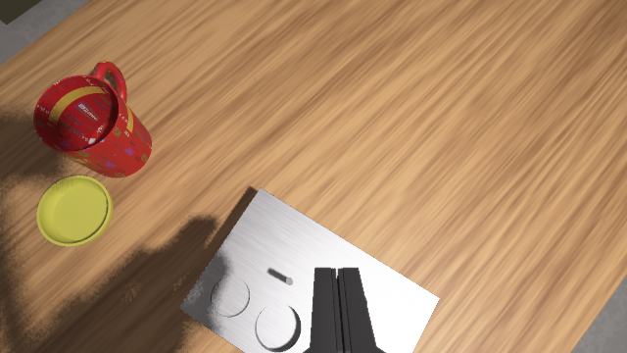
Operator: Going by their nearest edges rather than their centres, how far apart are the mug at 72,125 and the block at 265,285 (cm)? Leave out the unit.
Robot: 12.1
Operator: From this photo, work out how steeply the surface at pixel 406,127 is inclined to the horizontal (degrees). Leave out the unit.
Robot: 0
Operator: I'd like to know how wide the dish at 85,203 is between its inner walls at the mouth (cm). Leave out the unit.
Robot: 6.4
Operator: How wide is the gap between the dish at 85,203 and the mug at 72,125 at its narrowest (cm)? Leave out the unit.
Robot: 0.7
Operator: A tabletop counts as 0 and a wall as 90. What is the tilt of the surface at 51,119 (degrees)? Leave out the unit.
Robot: 89
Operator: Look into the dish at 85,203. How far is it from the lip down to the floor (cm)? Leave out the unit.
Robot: 1.4
